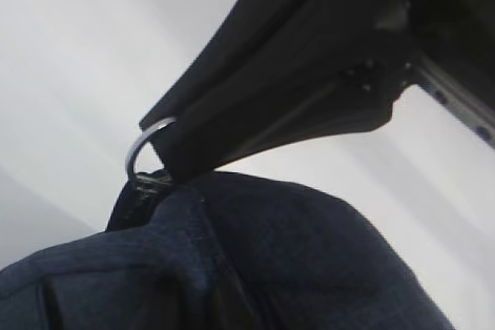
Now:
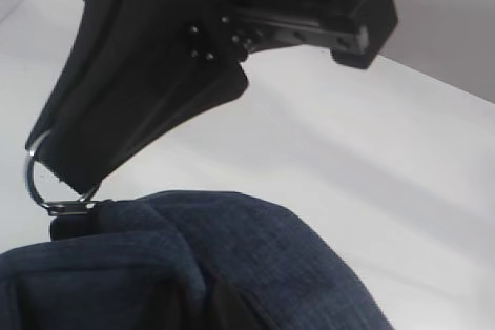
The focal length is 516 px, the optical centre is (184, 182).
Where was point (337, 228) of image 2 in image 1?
[372, 187]
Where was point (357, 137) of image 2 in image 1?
[404, 108]
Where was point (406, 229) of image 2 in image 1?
[429, 210]
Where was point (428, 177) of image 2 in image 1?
[455, 169]
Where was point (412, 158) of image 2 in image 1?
[446, 147]
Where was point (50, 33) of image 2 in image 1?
out of view
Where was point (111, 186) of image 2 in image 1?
[169, 64]
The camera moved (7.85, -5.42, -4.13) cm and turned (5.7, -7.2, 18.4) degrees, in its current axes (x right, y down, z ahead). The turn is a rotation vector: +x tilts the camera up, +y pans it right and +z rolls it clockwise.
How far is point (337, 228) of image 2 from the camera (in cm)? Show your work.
Match in image 1: (372, 187)
Lens distortion: small
Without the rotation = (372, 187) rotated by (-5.7, 7.2, -18.4) degrees = (448, 166)
Parallax in x = 448 - 337 = 111 px
Pixels from centre = 448 - 184 = 264 px
Depth = (focal length * move right - pixels from centre * move ahead) / parallax = (516 * 7.85 - 264 * (-4.13)) / 111 = (4050.6 - (-1090.32)) / 111 = 5140.92 / 111 = 46.3 cm
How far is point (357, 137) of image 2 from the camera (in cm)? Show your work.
Match in image 1: (404, 108)
Lens distortion: small
Without the rotation = (404, 108) rotated by (-5.7, 7.2, -18.4) degrees = (451, 77)
Parallax in x = 451 - 357 = 94 px
Pixels from centre = 451 - 184 = 267 px
Depth = (focal length * move right - pixels from centre * move ahead) / parallax = (516 * 7.85 - 267 * (-4.13)) / 94 = (4050.6 - (-1102.71)) / 94 = 5153.31 / 94 = 54.8 cm
